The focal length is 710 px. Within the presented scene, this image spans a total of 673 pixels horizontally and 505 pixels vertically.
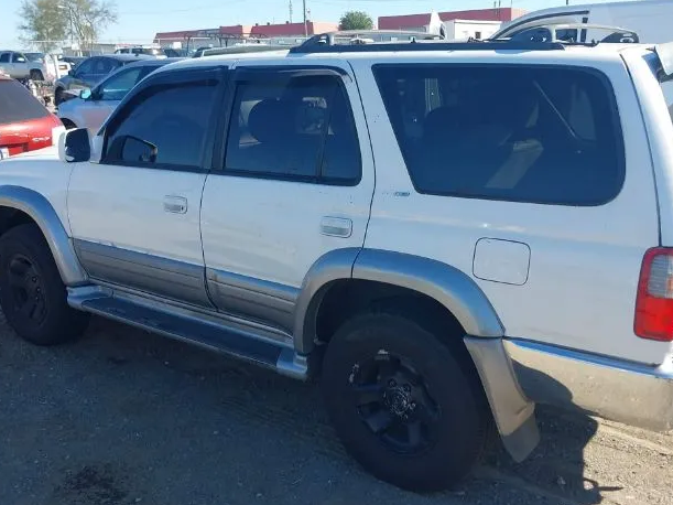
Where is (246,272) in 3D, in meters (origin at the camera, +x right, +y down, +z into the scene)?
(-0.45, 0.10, 3.54)

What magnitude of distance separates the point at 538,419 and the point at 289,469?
1.36m

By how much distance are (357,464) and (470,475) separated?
1.77 ft

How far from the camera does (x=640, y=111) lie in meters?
2.42

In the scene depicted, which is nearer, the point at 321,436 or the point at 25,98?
the point at 321,436

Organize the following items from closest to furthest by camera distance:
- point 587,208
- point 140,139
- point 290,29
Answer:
point 587,208, point 140,139, point 290,29

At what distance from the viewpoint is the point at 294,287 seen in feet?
11.0

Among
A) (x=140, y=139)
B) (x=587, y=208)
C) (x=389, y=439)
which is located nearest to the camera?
(x=587, y=208)

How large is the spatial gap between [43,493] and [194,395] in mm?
1050

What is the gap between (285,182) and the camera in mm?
3338

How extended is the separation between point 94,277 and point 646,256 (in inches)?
131

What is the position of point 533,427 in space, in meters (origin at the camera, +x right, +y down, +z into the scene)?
(0.84, 0.74, 2.99)

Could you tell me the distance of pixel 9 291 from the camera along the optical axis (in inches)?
192

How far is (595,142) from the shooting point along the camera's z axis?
252 cm

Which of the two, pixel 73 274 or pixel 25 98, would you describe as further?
pixel 25 98

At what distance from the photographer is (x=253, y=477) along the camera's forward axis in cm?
334

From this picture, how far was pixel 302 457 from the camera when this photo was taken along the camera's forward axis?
3.49m

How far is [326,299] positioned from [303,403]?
92cm

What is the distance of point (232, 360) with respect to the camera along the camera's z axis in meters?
4.59

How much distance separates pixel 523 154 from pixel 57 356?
3.41 meters

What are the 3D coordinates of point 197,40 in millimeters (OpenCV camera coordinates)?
(-5054, -7738, 26133)

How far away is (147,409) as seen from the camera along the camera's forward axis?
4.02m

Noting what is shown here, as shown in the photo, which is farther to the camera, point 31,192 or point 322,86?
point 31,192
